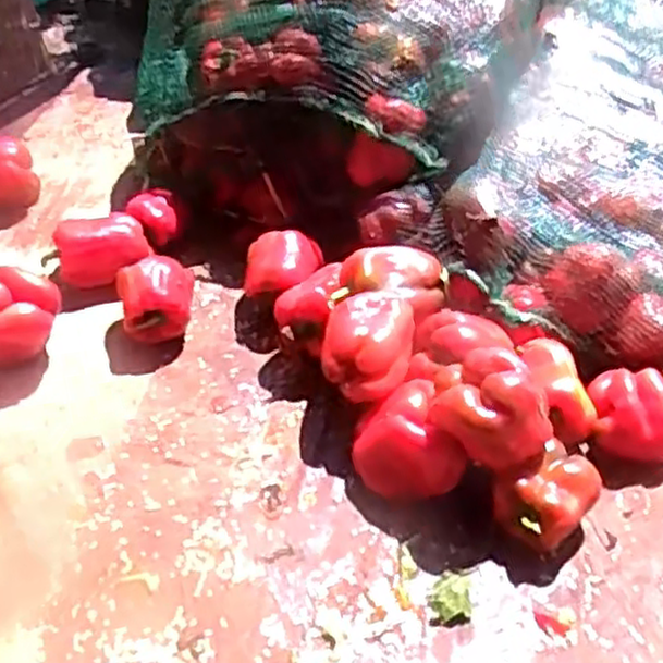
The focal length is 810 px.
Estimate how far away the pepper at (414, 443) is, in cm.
81.5
